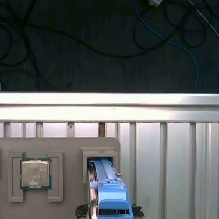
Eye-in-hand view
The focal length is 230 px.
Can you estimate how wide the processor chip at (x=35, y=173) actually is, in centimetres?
3.5
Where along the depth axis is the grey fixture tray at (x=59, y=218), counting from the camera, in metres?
0.285
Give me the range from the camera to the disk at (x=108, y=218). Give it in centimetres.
13.0
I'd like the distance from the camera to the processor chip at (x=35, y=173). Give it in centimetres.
27.1
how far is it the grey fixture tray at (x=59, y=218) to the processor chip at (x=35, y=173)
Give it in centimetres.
6.5
